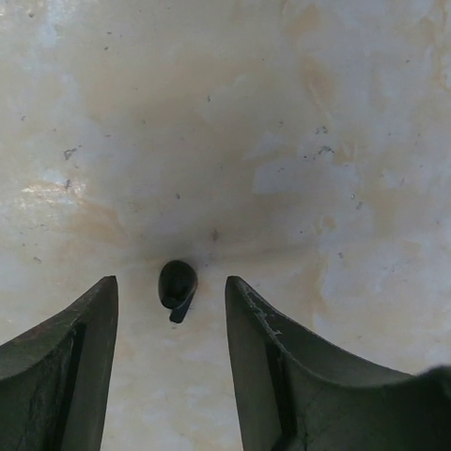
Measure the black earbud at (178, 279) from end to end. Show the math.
Real size ≈ 1.8 cm
Edge pixels: (169, 308), (184, 262)
Apparent size = √((184 − 169)² + (308 − 262)²) = 48 px
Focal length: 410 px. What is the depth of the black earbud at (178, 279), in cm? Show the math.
Depth = focal length × real size / apparent size = 410 × 1.8 / 48 = 15.4 cm
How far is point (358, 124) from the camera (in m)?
0.14
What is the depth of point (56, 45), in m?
0.12
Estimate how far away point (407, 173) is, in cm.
14.8
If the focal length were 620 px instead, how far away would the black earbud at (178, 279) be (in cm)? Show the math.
Depth = focal length × real size / apparent size = 620 × 1.8 / 48 = 23.2 cm
